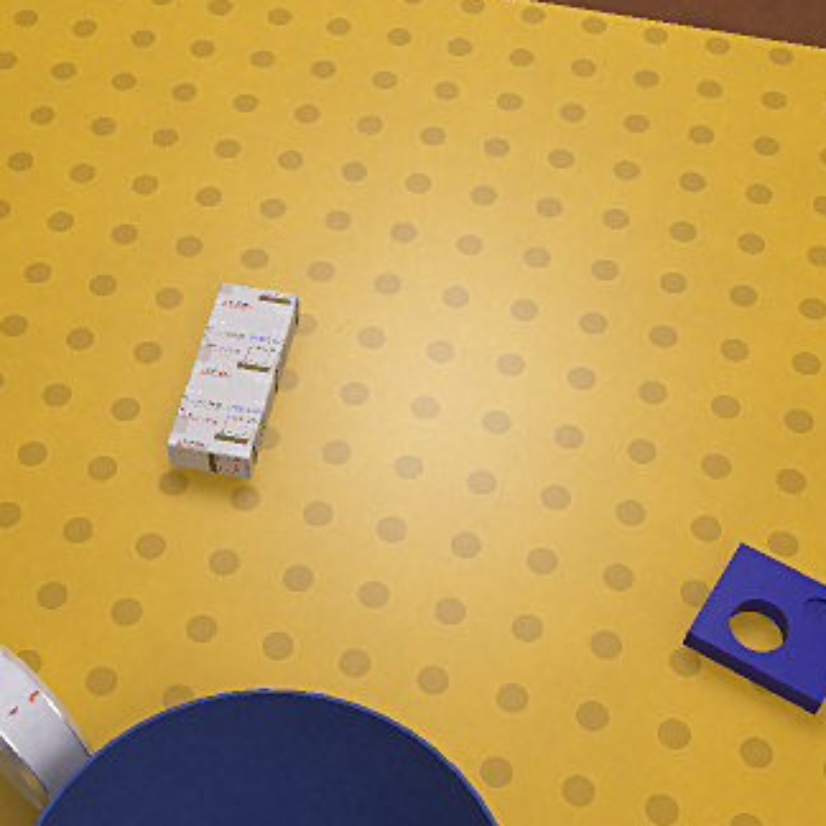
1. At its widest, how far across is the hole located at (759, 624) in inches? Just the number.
1.2
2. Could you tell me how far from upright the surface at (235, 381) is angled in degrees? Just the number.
90
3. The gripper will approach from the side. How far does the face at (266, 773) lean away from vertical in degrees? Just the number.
17
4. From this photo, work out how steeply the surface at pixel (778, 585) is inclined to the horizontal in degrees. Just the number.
0
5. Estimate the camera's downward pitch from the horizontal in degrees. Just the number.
55
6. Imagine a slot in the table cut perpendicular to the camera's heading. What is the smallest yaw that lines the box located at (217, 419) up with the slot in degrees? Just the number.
79
